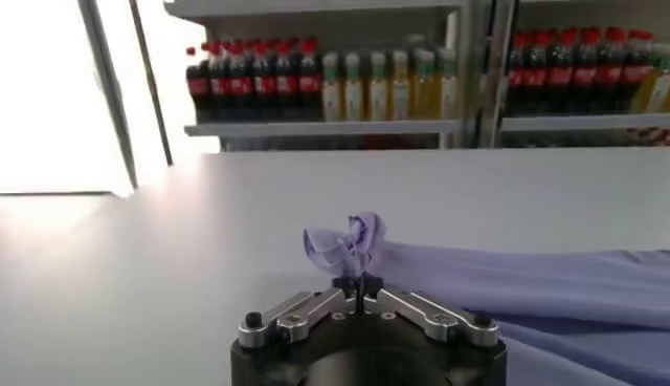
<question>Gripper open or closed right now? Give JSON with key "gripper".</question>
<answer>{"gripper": "closed"}</answer>
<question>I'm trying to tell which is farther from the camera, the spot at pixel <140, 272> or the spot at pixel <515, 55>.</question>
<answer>spot at pixel <515, 55></answer>
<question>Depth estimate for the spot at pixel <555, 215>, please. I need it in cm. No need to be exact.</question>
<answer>37</answer>
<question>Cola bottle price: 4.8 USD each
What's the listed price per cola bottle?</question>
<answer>Each cola bottle is listed at 4.8 USD.</answer>
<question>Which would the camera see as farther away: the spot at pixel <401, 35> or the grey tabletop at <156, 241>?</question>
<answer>spot at pixel <401, 35></answer>
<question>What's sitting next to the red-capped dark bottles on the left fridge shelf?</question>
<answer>yellowish bottles with light caps</answer>
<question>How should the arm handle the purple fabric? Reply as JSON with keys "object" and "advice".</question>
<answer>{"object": "purple fabric", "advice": "Move it slowly and keep the loose part from snagging or dragging."}</answer>
